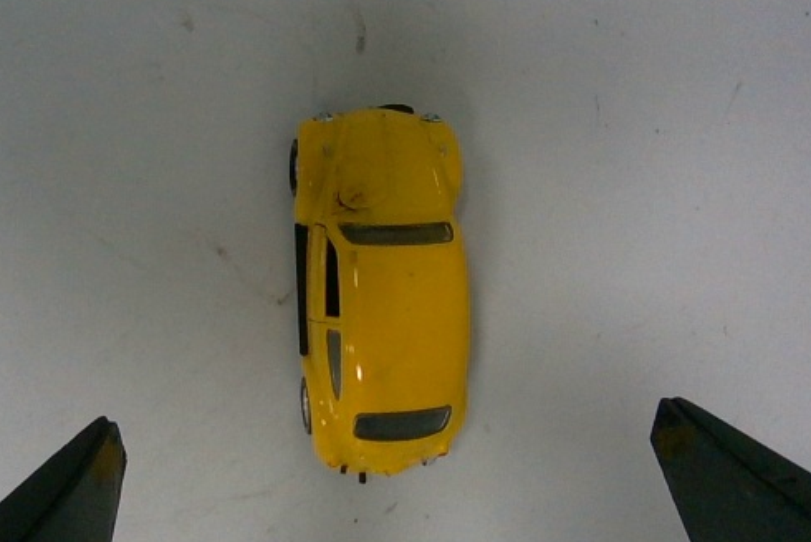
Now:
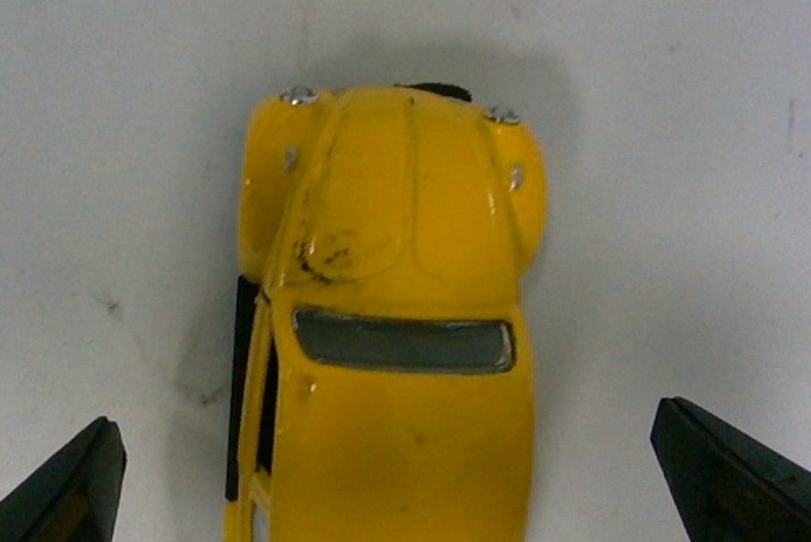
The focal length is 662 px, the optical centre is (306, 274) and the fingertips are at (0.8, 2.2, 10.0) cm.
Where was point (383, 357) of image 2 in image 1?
[388, 241]
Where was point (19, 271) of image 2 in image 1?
[164, 235]
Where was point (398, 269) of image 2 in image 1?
[388, 200]
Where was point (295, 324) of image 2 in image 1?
[340, 231]
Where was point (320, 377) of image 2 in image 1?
[359, 251]
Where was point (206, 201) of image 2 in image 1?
[269, 185]
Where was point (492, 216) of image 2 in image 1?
[433, 170]
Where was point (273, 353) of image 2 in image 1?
[331, 248]
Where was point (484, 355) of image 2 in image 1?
[437, 237]
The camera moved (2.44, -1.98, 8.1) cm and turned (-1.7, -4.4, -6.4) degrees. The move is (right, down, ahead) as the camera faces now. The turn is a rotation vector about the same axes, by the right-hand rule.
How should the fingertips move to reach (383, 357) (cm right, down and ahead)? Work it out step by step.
Same point in image 1: (388, 241)
Lens distortion: small
Corrected for the turn = (388, 241) rotated by (1.7, 4.4, 6.4) degrees = (445, 233)
Shift in y = 233 − 357 = -124 px
Pixels from centre = 233 − 274 = -41 px
Depth = (focal length × move down − pixels from centre × move ahead) / shift = (662 × (-1.98) − (-41) × 8.1) / (-124) = (-1310.76 − (-332.1)) / (-124) = -978.66 / (-124) = 7.9 cm
Right of the camera = (x − centre x) × depth / focal length = (383 − 306) × 7.9 / 662 = 0.9 cm
Down from the camera = (y − centre y) × depth / focal length = (357 − 274) × 7.9 / 662 = 1.0 cm
Offset = (right, down, depth) − fingertips = (0.9, 1.0, 7.9) − (0.8, 2.2, 10.0) = (0.1, -1.2, -2.1) cm
Is that point where the fingertips would close? no
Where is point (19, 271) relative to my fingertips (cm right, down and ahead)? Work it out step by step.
Same point in image 1: (164, 235)
Lens distortion: small
Corrected for the turn = (164, 235) rotated by (1.7, 4.4, 6.4) degrees = (222, 203)
Shift in x = 222 − 19 = 203 px
Pixels from centre = 222 − 306 = -84 px
Depth = (focal length × move right − pixels from centre × move ahead) / shift = (662 × 2.44 − (-84) × 8.1) / 203 = (1615.28 − (-680.4)) / 203 = 2295.68 / 203 = 11.3 cm
Right of the camera = (x − centre x) × depth / focal length = (19 − 306) × 11.3 / 662 = -4.9 cm
Down from the camera = (y − centre y) × depth / focal length = (271 − 274) × 11.3 / 662 = -0.1 cm
Offset = (right, down, depth) − fingertips = (-4.9, -0.1, 11.3) − (0.8, 2.2, 10.0) = (-5.7, -2.3, 1.3) cm
Is that point where the fingertips would close? no
